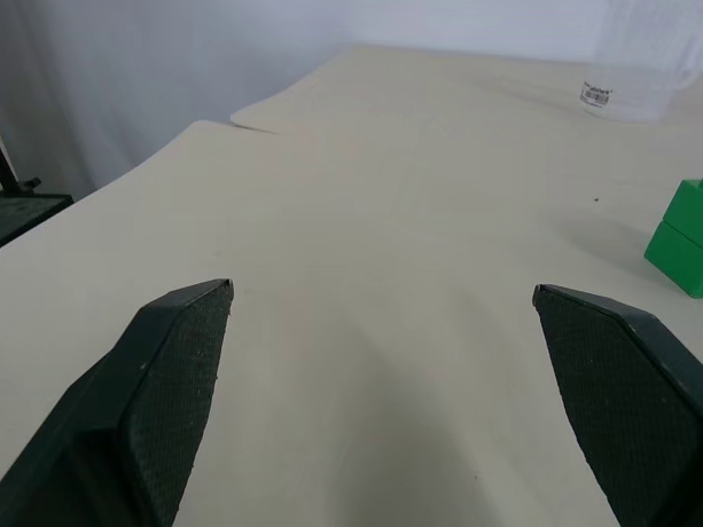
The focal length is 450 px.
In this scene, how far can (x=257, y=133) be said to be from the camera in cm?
35.7

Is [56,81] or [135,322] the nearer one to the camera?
[135,322]

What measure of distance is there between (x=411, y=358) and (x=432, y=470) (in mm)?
42

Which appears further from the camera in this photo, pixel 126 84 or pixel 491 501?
pixel 126 84

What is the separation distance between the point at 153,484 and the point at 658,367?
2.94 inches

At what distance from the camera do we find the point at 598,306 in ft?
0.268

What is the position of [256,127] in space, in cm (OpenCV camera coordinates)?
(-7.7, -11.0, 36.7)

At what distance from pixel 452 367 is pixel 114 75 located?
892mm

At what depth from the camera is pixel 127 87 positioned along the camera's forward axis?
0.823 m

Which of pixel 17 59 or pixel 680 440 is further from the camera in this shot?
pixel 17 59

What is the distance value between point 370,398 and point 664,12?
407 millimetres

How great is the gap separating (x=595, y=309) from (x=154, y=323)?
7.6cm

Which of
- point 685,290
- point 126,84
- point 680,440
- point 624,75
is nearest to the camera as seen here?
point 680,440

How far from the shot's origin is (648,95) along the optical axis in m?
0.378

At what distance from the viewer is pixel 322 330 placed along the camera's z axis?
17.0cm

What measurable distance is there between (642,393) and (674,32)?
1.357ft

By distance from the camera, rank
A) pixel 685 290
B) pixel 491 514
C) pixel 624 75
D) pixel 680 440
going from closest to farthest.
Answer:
pixel 680 440, pixel 491 514, pixel 685 290, pixel 624 75

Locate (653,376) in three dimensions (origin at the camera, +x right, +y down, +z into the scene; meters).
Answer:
(0.044, 0.017, 0.065)

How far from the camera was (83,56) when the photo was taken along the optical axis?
814 millimetres

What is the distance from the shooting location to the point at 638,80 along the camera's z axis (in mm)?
384

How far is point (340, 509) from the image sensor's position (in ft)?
0.382

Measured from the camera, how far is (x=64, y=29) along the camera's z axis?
2.626 feet

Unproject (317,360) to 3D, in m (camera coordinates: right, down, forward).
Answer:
(-0.012, 0.034, 0.157)
